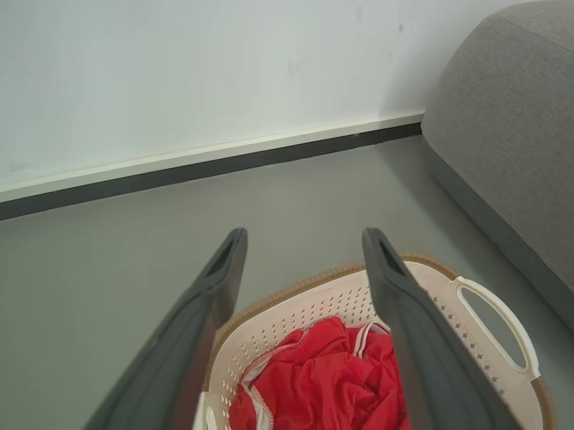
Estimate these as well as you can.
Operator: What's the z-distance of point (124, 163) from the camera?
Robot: 52.0cm
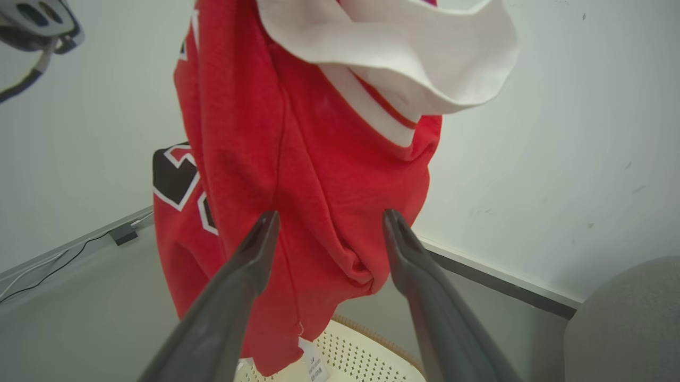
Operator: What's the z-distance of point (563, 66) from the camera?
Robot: 39.4cm
